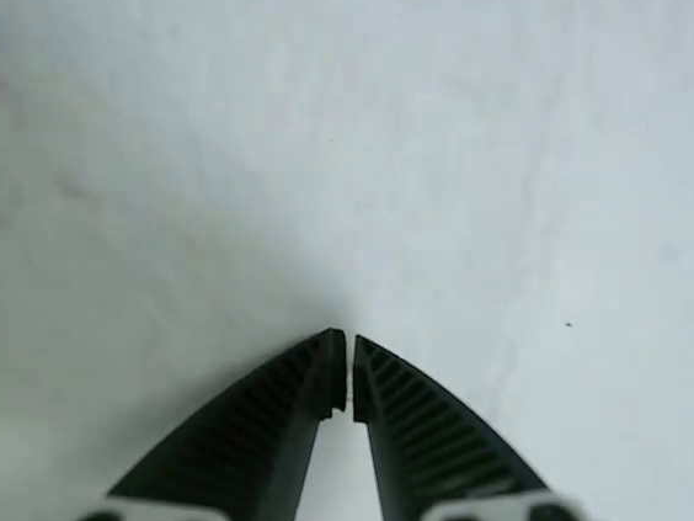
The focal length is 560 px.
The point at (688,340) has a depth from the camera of 14 centimetres.
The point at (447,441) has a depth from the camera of 9 centimetres.
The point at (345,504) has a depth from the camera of 13 centimetres.
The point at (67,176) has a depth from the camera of 11 centimetres.
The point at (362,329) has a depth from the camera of 13 centimetres.
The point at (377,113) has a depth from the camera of 12 centimetres.
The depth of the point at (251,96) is 12 centimetres.
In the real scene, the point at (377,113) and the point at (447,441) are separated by 7 centimetres, point to point.
